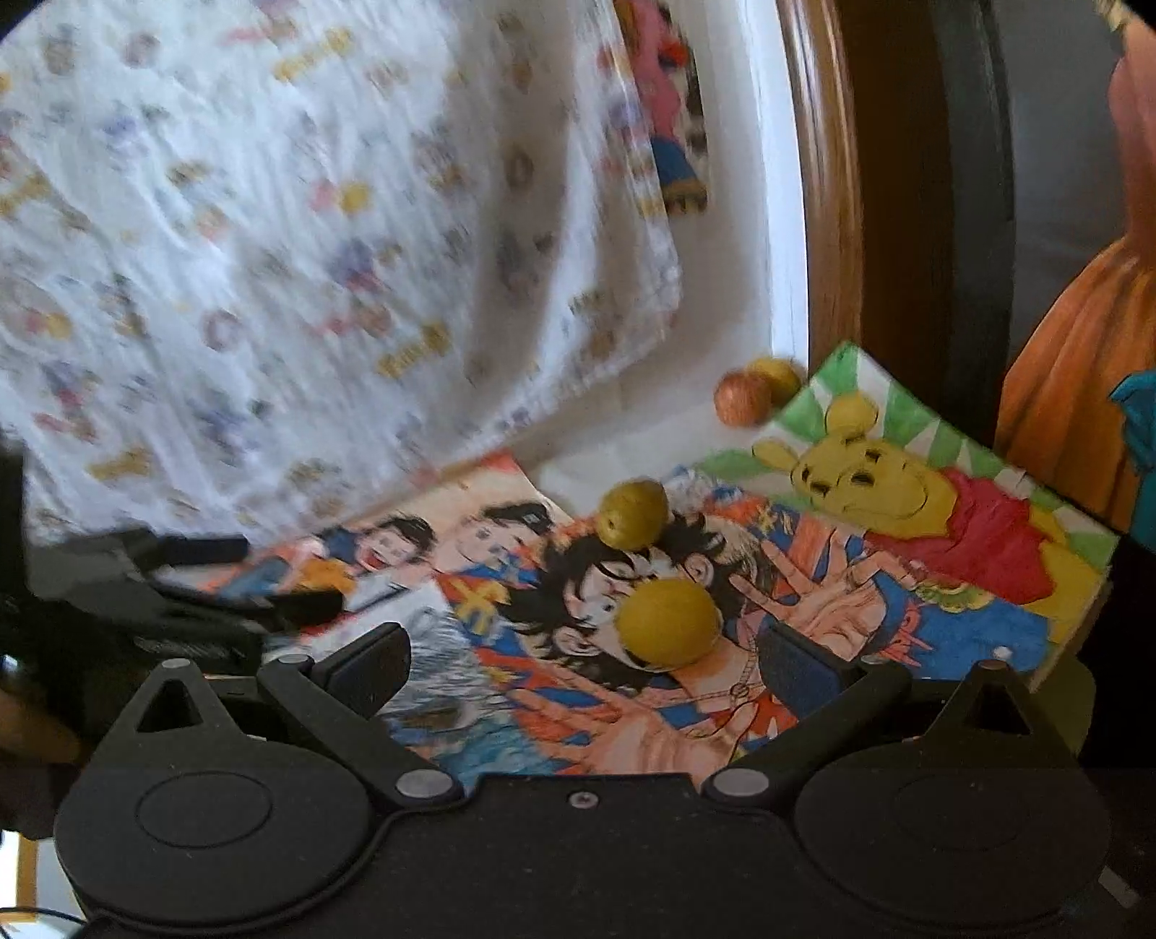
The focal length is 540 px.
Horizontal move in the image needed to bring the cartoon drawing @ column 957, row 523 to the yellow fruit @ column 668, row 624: left.
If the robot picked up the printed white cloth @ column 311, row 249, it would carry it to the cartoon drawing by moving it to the right in the frame.
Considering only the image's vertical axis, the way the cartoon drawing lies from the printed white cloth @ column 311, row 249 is down.
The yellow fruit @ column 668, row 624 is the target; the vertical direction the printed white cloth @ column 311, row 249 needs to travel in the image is down.
